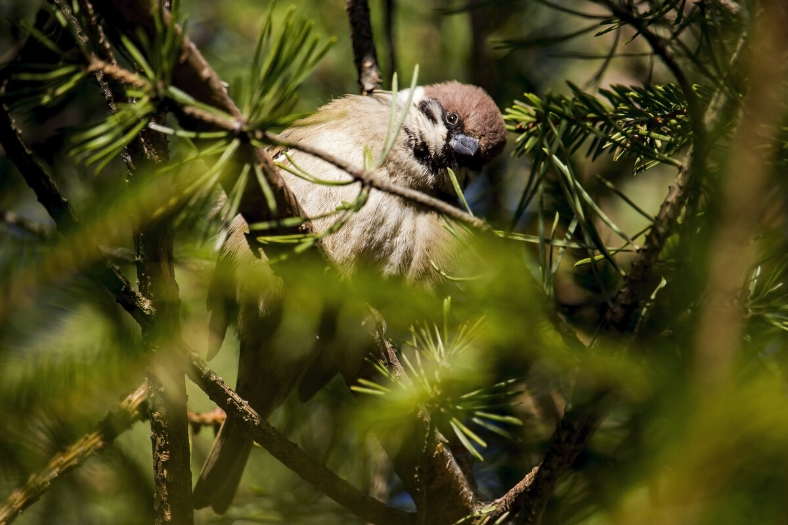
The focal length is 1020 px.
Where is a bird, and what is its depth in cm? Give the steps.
Location: (354, 245)
Endpoints: (193, 500), (454, 81)
Size in the image = √((454 − 193)² + (500 − 81)²) = 494 px
Physical size ≈ 12.5 cm
Depth = focal length × physical size ÷ size in the image = 1020 × 12.5 ÷ 494 = 25.8 cm
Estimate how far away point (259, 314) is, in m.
0.25
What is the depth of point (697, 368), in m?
0.15
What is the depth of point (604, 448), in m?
0.23
